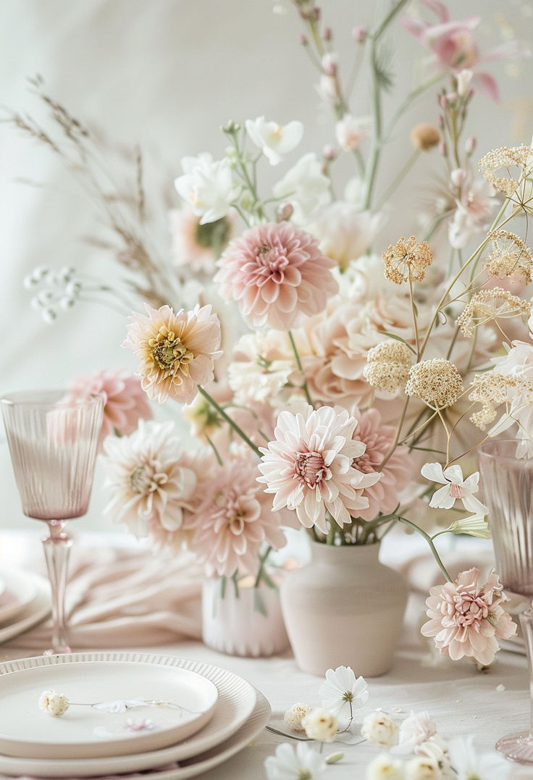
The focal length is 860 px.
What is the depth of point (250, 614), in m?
0.901
